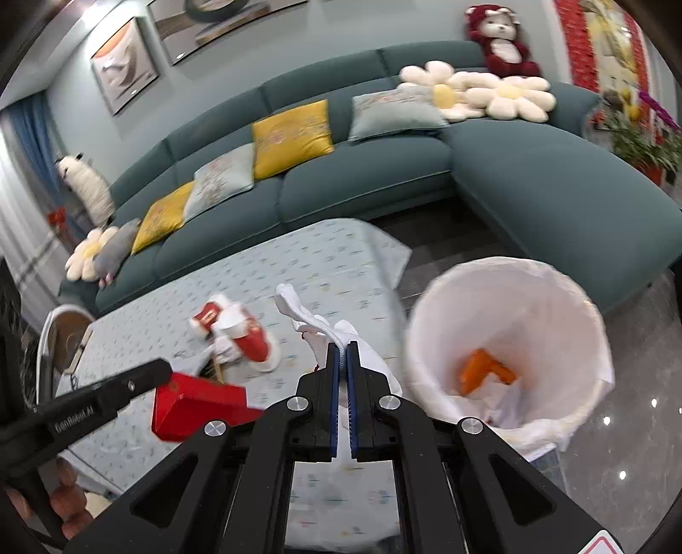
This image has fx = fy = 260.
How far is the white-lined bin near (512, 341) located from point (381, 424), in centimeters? It's about 41.2 centimeters.
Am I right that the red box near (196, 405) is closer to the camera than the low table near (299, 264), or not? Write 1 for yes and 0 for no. 1
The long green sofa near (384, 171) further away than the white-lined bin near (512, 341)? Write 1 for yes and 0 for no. 1
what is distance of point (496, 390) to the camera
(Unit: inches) It's 14.4 inches away.
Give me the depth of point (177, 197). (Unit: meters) 1.218 meters.
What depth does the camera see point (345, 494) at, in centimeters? Close to 20.4 centimeters.
